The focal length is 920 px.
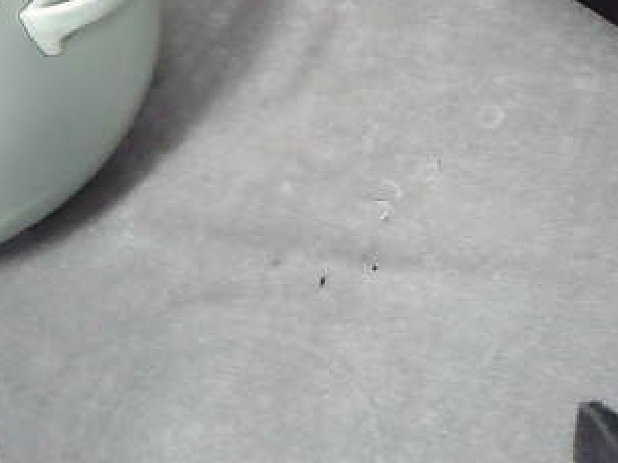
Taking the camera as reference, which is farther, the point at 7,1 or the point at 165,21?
the point at 165,21

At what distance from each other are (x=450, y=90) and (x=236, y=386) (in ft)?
0.60

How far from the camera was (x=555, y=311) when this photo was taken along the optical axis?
38.8 centimetres

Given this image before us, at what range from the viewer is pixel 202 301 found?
16.34 inches

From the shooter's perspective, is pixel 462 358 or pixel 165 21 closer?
pixel 462 358

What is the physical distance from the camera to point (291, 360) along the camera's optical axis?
1.290 feet

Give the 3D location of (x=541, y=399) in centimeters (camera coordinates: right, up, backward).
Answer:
(9.2, -6.7, -37.0)

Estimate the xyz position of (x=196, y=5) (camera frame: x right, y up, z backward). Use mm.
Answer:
(-64, 129, -518)

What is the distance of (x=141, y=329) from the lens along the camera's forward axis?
16.24 inches

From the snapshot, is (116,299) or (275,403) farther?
(116,299)

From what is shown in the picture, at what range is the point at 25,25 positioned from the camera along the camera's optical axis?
1.189ft

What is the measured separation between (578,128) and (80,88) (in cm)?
22.9

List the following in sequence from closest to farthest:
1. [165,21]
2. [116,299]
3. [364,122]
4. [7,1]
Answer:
1. [7,1]
2. [116,299]
3. [364,122]
4. [165,21]

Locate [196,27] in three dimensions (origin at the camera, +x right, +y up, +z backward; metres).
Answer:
(-0.063, 0.114, -0.508)

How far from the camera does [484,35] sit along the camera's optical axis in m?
0.47

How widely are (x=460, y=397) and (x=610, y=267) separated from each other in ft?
0.28

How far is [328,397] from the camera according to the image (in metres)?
0.38

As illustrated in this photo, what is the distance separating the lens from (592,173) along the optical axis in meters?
0.42

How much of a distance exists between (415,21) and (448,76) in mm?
42

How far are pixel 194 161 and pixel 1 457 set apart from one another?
0.543 feet

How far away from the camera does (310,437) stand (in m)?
0.37

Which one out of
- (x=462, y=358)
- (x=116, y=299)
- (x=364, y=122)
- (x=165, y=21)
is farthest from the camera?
(x=165, y=21)

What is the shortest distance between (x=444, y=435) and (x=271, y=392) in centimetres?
7.3
